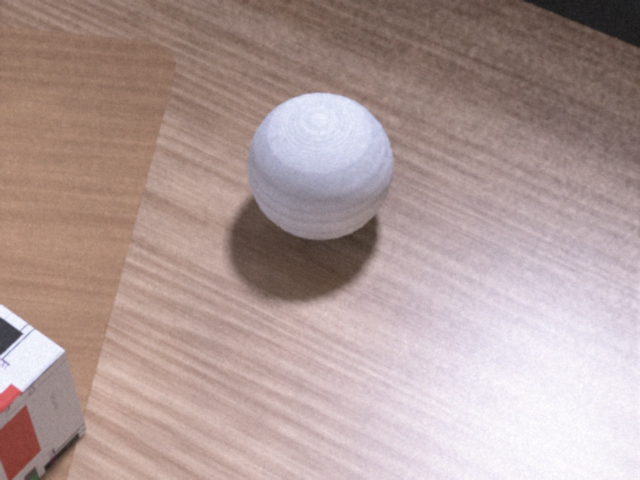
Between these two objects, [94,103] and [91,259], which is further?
[94,103]

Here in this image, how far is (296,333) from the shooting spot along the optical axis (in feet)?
2.10

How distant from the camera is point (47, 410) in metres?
0.58

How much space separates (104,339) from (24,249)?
0.06 meters

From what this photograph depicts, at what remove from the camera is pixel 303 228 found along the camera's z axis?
637 millimetres

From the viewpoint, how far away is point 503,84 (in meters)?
0.71

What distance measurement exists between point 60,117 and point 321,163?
139mm

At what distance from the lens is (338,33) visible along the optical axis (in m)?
0.73

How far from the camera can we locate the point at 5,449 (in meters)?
0.57

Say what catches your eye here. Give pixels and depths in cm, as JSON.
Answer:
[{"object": "ball", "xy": [320, 166], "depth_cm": 62.2}]

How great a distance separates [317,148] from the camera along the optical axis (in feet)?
2.04

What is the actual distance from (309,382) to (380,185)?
0.08 m

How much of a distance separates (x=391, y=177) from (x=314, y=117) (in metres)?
0.04

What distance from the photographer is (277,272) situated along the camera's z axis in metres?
0.66

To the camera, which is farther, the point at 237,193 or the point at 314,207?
the point at 237,193

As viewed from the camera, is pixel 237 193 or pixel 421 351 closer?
pixel 421 351

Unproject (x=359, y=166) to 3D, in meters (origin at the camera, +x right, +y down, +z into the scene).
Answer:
(0.015, -0.027, 0.626)

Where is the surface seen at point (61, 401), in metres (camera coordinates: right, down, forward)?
(-0.091, 0.057, 0.588)
